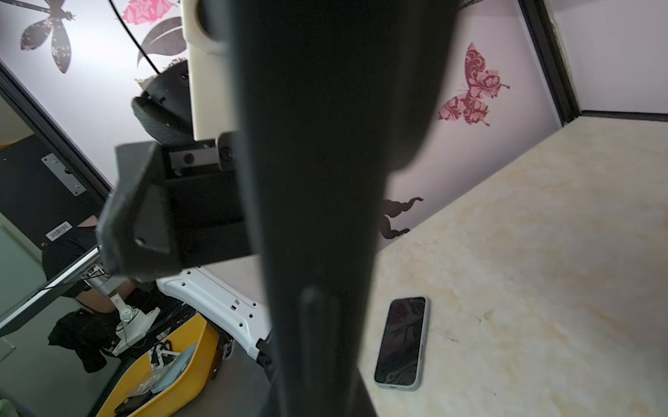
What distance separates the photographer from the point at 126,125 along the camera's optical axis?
2.031ft

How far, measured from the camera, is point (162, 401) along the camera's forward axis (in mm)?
659

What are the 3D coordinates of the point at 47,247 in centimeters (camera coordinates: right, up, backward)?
(-70.5, -9.1, -68.0)

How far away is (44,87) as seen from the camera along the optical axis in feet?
1.871

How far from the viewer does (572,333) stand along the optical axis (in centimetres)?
38.4

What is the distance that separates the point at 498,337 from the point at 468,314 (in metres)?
0.054

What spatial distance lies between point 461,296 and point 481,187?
296mm

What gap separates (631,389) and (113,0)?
3.152ft

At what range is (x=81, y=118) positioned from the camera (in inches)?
23.61

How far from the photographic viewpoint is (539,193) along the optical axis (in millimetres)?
585

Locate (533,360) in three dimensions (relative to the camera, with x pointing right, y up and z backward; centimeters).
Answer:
(24.0, -17.2, -38.4)

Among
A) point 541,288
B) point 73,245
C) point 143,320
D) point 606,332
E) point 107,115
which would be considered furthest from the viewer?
point 143,320

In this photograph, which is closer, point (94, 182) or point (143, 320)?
point (94, 182)

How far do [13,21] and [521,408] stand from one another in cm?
104.2

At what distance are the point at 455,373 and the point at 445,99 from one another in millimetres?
551

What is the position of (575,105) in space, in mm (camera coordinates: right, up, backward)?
(581, 236, -730)

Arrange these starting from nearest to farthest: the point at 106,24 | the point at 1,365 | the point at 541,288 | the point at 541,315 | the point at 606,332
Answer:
the point at 606,332
the point at 541,315
the point at 541,288
the point at 106,24
the point at 1,365

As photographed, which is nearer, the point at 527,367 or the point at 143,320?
the point at 527,367

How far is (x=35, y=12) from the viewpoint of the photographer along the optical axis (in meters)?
0.528

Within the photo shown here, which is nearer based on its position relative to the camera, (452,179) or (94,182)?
(94,182)

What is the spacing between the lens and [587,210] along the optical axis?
499 millimetres

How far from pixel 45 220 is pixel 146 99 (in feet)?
2.437

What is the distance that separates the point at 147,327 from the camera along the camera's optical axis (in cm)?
115.9
